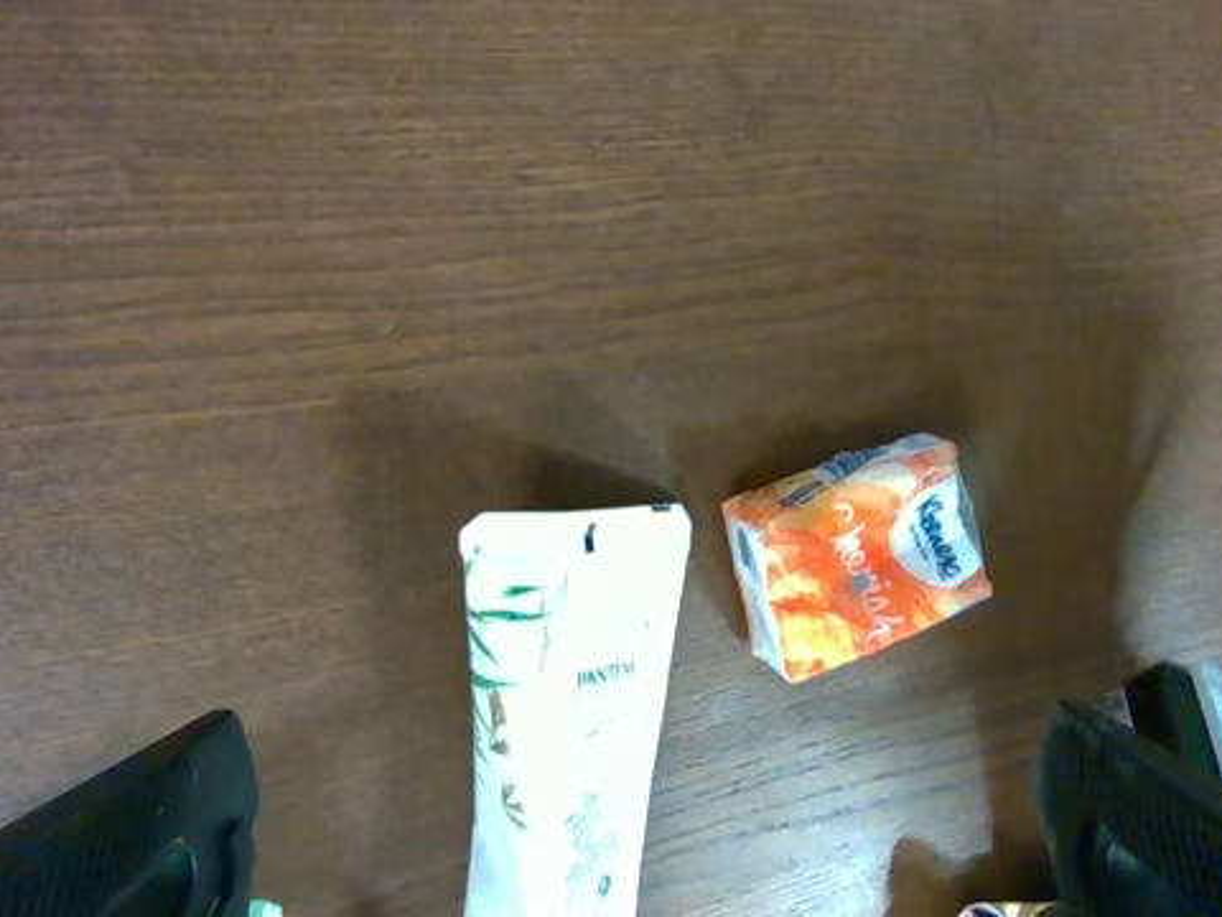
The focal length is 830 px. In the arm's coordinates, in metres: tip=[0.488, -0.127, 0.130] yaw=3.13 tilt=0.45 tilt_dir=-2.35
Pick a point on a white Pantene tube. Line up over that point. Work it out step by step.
White Pantene tube: at (574, 574)
Going straight down, the gripper lands at: (505, 548)
Error right in the image ≈ 0.018 m
Error up in the image ≈ -0.010 m
Image right, in the arm's axes = (cos(yaw), sin(yaw)) = (cos(3.13), sin(3.13)) = (-1.000, 0.012)
Image up, in the arm's axes = (-sin(yaw), cos(yaw)) = (-0.012, -1.000)
Move = error right × image right + error up × image up = 0.018 × (-1.000, 0.012) + (-0.010) × (-0.012, -1.000) = (-0.018, 0.010) m
Target = tip + move = (0.488, -0.127) + (-0.018, 0.010) = (0.470, -0.117) m
Length of the move = √((-0.018)² + 0.010²) = 0.021 m
Lined up already (within 0.02 m)? 0.021 ≥ 0.02, so no
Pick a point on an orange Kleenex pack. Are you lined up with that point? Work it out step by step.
Orange Kleenex pack: at (856, 546)
Going straight down, the gripper lands at: (505, 548)
Error right in the image ≈ 0.101 m
Error up in the image ≈ -0.010 m
Image right, in the arm's axes = (cos(yaw), sin(yaw)) = (cos(3.13), sin(3.13)) = (-1.000, 0.012)
Image up, in the arm's axes = (-sin(yaw), cos(yaw)) = (-0.012, -1.000)
Move = error right × image right + error up × image up = 0.101 × (-1.000, 0.012) + (-0.010) × (-0.012, -1.000) = (-0.101, 0.011) m
Target = tip + move = (0.488, -0.127) + (-0.101, 0.011) = (0.387, -0.116) m
Length of the move = √((-0.101)² + 0.011²) = 0.102 m
Lined up (within 0.02 m)? 0.102 ≥ 0.02, so no
